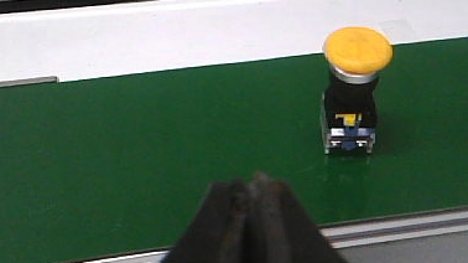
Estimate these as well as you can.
Looking at the picture, what's the actual width of the yellow button?
Options: 7.4 centimetres | 3.7 centimetres
3.7 centimetres

Range to the matte green conveyor belt?
Options: 20.0 centimetres | 37.1 centimetres | 68.9 centimetres | 10.8 centimetres
37.1 centimetres

